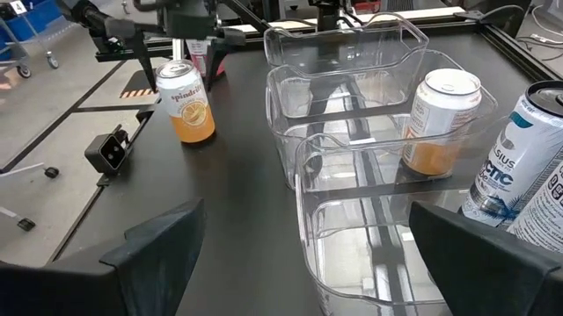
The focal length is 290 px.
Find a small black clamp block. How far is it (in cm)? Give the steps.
Pixel: (106, 152)
Endpoints: (98, 135), (121, 163)
Span in pixels = sqrt((121 - 98)^2 + (163 - 135)^2) = 36 px
True span: about 5.3 cm
Depth = focal length * true span / span in pixels = 290 * 5.3 / 36 = 42.7 cm
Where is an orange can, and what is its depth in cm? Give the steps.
Pixel: (185, 101)
Endpoints: (173, 61), (195, 142)
Span in pixels = sqrt((195 - 173)^2 + (142 - 61)^2) = 84 px
True span: about 12.8 cm
Depth = focal length * true span / span in pixels = 290 * 12.8 / 84 = 44.2 cm
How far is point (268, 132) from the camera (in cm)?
48.5
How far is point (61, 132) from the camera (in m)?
2.097
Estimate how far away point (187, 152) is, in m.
0.468
